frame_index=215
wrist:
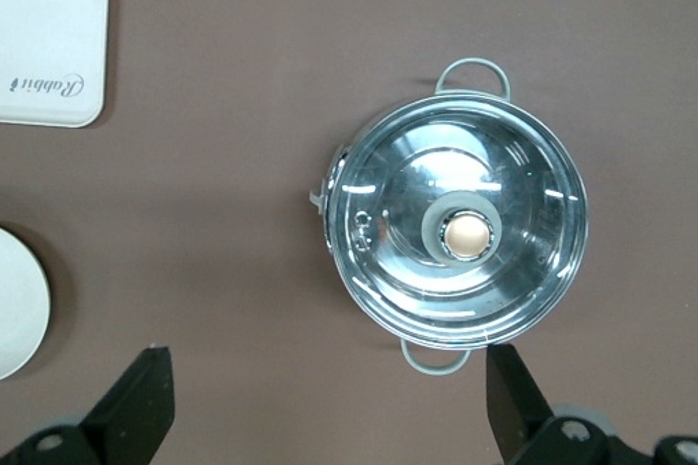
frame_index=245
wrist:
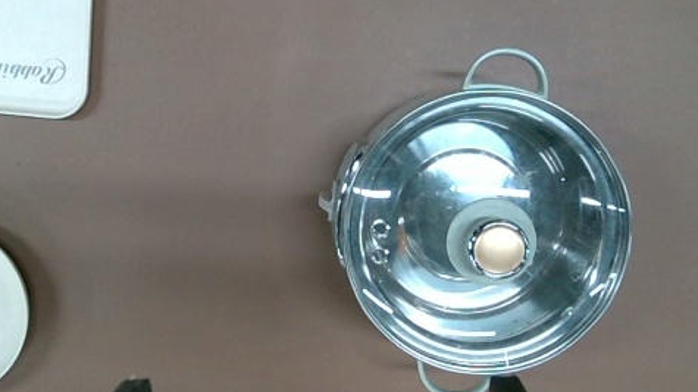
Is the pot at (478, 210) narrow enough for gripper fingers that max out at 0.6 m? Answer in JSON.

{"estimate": true}

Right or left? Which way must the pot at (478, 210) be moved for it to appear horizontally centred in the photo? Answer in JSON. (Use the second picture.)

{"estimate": "left"}

